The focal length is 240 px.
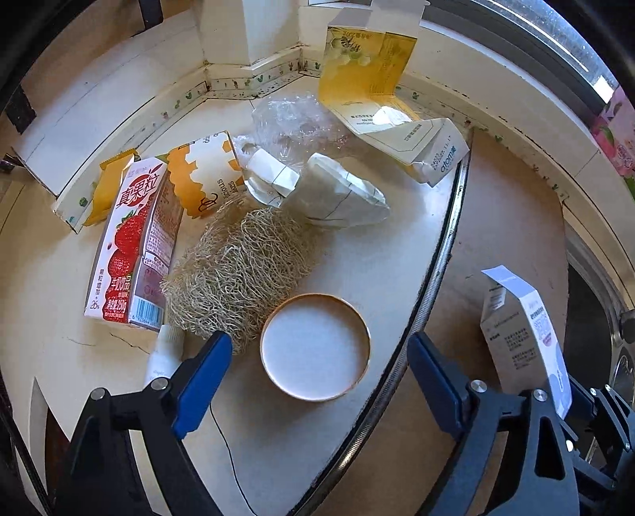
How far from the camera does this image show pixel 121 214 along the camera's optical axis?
0.136 meters

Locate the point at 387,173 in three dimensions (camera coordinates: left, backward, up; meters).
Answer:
(-0.062, -0.195, 0.083)

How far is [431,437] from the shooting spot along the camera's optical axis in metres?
0.114

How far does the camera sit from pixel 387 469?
10.7 centimetres

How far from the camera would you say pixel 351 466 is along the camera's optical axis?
110 millimetres

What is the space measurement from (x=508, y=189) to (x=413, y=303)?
17.8 centimetres

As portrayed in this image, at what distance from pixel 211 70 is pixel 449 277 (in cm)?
37.0

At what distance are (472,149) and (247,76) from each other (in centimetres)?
27.5

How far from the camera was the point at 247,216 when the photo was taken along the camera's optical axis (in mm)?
127

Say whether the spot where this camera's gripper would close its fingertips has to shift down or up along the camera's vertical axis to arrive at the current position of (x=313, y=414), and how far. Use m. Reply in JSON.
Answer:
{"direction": "down", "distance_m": 0.052}

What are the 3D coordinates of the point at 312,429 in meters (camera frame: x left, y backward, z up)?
(0.002, -0.125, -0.096)

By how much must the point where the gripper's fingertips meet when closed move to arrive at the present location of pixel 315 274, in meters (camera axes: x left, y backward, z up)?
(0.000, -0.030, 0.031)

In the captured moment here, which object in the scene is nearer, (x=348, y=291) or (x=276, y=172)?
(x=276, y=172)

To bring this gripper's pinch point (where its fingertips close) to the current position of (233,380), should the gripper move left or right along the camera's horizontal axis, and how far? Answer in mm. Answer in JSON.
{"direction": "left", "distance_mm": 51}

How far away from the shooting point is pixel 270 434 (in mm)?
123

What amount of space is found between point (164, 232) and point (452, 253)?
20.9 centimetres

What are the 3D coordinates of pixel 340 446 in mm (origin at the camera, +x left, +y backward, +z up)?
(-15, -121, -108)

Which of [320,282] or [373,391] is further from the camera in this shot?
[320,282]

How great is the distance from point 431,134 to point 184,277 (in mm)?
178

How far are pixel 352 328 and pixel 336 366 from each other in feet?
0.062

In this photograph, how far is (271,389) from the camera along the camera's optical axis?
13.4 cm

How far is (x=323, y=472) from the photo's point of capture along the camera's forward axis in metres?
0.113

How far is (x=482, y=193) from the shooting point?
18.4 centimetres

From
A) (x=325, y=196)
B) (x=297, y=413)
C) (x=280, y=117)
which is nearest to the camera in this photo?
(x=325, y=196)

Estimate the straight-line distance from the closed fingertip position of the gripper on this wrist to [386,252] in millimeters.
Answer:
78

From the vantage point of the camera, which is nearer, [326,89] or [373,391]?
[373,391]

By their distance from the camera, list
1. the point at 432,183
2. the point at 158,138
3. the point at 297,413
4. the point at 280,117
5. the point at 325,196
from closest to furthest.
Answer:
the point at 325,196 < the point at 297,413 < the point at 432,183 < the point at 280,117 < the point at 158,138
